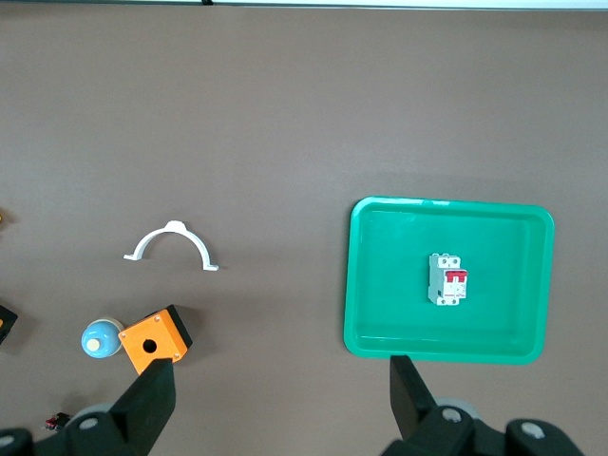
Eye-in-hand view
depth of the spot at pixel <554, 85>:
60.3 centimeters.
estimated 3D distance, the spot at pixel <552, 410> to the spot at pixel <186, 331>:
64.5 centimeters.
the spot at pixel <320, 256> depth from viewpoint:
61.6 centimeters.
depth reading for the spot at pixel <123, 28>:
59.1 centimeters.
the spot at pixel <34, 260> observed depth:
60.9 centimeters.
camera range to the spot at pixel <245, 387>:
62.6 centimeters.
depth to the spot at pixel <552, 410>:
63.1 centimeters.
